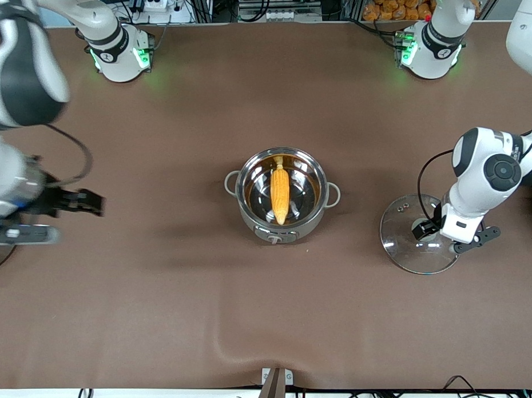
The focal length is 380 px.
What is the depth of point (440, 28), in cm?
109.1
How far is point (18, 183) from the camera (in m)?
0.52
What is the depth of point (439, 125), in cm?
119.7
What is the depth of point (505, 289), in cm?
102.2
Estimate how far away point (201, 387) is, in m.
0.96
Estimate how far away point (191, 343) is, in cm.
98.9
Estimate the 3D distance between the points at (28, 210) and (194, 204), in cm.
55.1
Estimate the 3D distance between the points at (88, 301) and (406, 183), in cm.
97.2
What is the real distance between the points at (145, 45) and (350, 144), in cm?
78.1
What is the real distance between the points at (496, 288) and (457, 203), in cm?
41.0
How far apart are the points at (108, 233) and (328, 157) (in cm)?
69.2
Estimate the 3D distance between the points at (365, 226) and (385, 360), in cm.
35.4
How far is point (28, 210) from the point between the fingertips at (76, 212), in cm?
14.7
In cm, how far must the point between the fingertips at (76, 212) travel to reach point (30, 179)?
20.7
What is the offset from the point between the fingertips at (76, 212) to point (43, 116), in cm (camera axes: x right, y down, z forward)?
8.5, -13.6, -24.7
